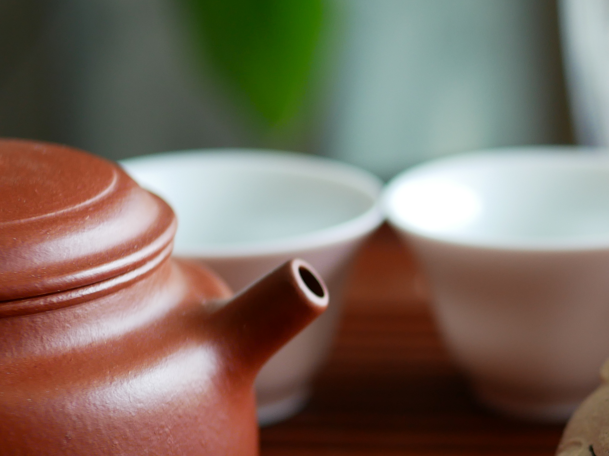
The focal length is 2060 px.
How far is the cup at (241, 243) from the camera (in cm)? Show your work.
Edges: (262, 150), (262, 424)
True size ≈ 5.3 cm
Apparent size = 424 − 150 = 274 px
Depth = focal length × true size / apparent size = 2060 × 5.3 / 274 = 39.8 cm
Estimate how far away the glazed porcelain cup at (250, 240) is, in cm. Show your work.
Edges: (262, 151), (262, 424)
True size ≈ 5.3 cm
Apparent size = 424 − 151 = 273 px
Depth = focal length × true size / apparent size = 2060 × 5.3 / 273 = 40.0 cm
